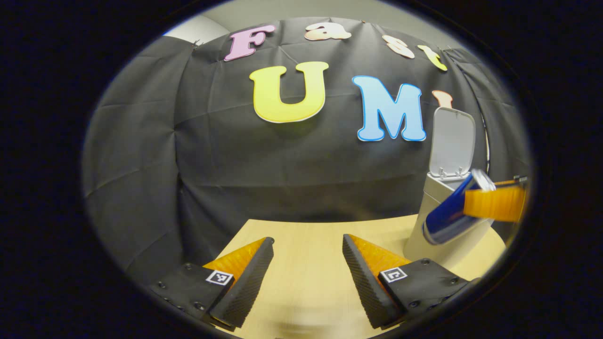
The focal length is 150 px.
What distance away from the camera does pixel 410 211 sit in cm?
63.2

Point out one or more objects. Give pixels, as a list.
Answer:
- blue pop can [450,212]
- wooden table [306,292]

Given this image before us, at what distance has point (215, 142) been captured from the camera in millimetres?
610

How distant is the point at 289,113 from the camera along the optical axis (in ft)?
1.84

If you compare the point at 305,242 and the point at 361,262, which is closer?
the point at 361,262

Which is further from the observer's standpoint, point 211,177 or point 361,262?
point 211,177

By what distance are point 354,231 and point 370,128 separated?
47.9 cm

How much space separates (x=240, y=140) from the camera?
60.1cm

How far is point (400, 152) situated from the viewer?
56.7cm

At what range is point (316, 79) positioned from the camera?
521 mm

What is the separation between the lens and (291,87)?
0.54 meters

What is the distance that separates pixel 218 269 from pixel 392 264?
122 millimetres

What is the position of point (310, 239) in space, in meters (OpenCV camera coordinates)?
(0.029, 0.283, 0.513)

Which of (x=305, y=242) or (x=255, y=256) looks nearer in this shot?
(x=255, y=256)

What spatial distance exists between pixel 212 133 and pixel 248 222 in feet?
1.67

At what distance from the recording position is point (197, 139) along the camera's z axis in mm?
610

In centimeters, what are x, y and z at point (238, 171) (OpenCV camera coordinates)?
(-28.6, -0.8, 63.5)

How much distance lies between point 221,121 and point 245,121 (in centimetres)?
12.6
